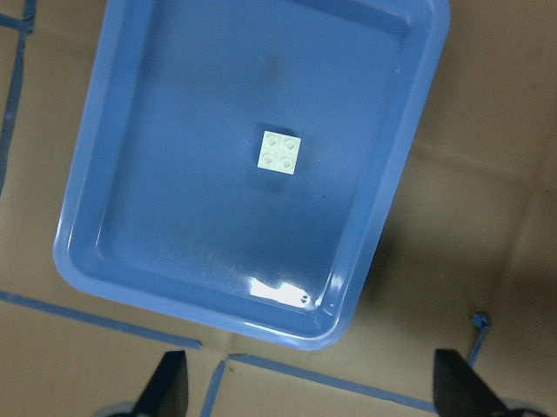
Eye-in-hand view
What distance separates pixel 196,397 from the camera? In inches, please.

Around 15.2 inches.

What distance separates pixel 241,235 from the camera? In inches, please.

Around 14.3 inches.

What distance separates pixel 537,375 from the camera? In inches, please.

Around 15.7 inches.

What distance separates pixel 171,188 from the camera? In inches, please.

Around 13.9 inches.

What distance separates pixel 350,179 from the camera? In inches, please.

Around 14.1 inches.

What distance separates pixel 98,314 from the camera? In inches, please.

Around 14.5 inches.

